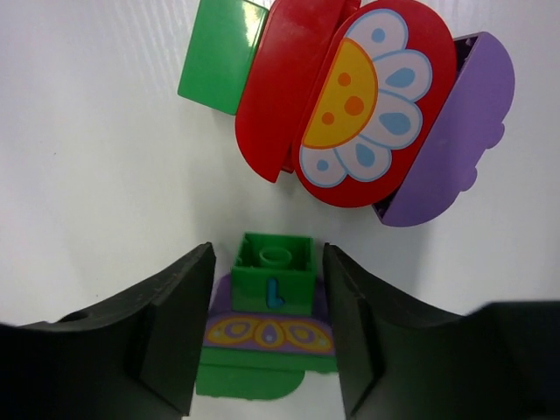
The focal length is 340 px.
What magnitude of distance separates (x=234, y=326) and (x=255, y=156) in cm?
6.7

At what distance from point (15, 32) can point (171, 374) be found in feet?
0.45

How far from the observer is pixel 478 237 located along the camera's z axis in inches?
5.94

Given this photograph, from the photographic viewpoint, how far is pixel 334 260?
122 millimetres

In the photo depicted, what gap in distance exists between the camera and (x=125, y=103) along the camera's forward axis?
136mm

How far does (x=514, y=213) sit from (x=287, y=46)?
11.9 cm

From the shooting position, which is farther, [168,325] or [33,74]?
[33,74]

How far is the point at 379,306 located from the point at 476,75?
7.3 centimetres

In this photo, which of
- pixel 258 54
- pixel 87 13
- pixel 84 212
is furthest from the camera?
pixel 84 212

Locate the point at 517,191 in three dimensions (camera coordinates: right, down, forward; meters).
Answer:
(0.098, -0.008, 0.142)

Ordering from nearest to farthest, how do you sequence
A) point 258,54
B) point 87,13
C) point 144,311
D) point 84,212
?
point 144,311
point 258,54
point 87,13
point 84,212

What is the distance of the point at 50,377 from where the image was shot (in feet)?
0.16

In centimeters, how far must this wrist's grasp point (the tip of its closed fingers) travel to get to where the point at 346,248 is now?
3.6

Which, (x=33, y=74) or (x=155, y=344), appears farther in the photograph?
(x=33, y=74)

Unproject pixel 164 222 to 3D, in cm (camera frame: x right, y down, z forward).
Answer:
(-5.4, 0.6, 15.6)

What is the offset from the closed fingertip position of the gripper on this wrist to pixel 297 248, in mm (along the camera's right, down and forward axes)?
(13, -2, 0)

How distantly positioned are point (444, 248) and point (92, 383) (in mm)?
143

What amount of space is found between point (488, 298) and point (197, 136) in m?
0.15

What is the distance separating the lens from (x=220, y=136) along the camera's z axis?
14.0 centimetres

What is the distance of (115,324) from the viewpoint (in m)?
0.06

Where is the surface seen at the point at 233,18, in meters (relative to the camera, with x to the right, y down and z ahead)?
(-0.014, -0.054, 0.096)

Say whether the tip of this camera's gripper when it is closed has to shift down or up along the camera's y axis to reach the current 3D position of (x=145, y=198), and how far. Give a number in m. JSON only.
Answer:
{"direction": "up", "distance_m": 0.024}

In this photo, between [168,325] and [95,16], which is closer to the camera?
[168,325]

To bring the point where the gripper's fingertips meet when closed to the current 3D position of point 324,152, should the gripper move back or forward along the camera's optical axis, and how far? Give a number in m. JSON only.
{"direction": "back", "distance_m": 0.040}

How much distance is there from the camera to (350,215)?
0.492 ft

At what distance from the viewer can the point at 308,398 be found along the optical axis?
19.4 cm

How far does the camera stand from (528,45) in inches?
4.79
